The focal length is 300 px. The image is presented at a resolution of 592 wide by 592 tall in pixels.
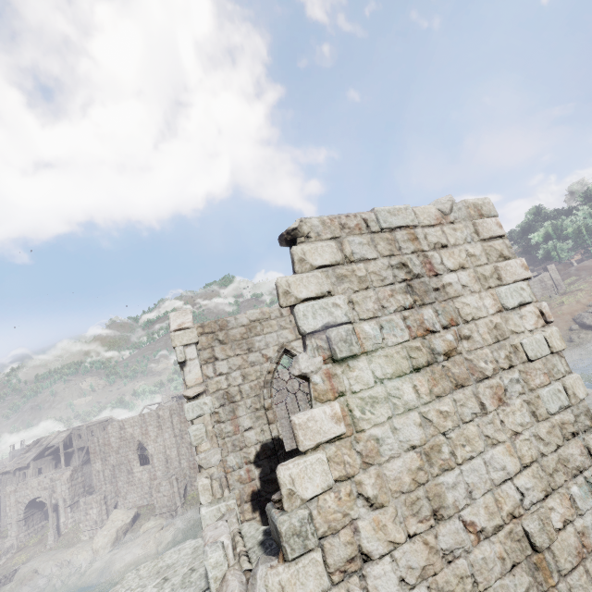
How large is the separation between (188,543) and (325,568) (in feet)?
9.48

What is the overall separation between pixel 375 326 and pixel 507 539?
10.0ft

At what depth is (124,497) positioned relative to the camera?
111 ft

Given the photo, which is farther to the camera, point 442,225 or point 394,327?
point 442,225

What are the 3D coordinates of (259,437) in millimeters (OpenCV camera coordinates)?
(-1022, 3972, 8281)

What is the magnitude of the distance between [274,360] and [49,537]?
41.5 meters

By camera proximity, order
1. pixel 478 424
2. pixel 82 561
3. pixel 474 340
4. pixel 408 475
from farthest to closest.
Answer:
pixel 82 561, pixel 474 340, pixel 478 424, pixel 408 475

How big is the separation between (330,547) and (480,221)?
5.34 metres

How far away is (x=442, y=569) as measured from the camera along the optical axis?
3326 millimetres

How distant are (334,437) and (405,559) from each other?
1492 mm

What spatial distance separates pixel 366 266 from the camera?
4270 millimetres

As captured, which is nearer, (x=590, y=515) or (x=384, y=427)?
(x=384, y=427)

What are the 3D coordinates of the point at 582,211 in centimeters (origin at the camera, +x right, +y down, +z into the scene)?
(7357, -2175, 7606)

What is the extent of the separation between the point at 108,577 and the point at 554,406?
3509cm

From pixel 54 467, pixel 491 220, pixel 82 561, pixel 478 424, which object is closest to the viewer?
pixel 478 424

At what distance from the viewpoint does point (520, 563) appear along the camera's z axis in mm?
3621

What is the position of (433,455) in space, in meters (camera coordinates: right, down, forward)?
(1.72, 2.00, 3.70)

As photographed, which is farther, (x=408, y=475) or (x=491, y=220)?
(x=491, y=220)

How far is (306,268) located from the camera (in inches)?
154

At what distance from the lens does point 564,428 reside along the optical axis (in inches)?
176

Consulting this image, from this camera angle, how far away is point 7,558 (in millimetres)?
31766

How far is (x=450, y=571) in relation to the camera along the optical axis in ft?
11.0

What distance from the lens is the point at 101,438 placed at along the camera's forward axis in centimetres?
3541
